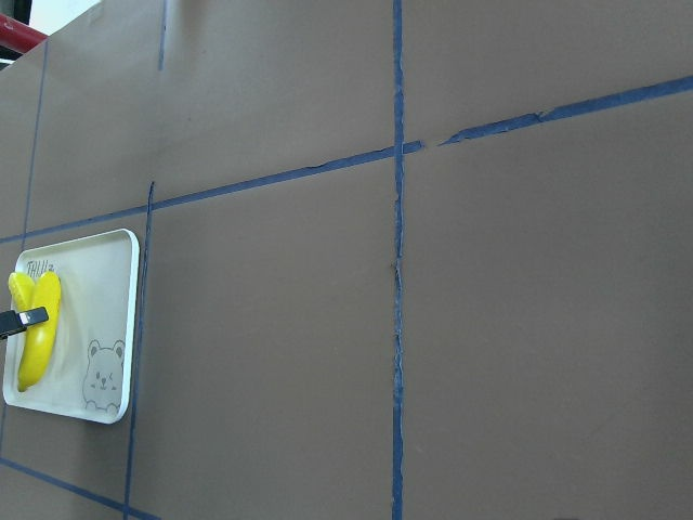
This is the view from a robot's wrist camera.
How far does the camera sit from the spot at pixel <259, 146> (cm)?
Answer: ~58 centimeters.
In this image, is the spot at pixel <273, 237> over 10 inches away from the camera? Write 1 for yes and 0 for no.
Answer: 1
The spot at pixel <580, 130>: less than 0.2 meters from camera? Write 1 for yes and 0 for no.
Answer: 0
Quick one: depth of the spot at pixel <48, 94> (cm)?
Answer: ~95 centimeters.
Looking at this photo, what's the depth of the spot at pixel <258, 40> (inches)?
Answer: ~24 inches.
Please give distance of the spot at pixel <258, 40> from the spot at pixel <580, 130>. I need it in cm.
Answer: ~40 centimeters.
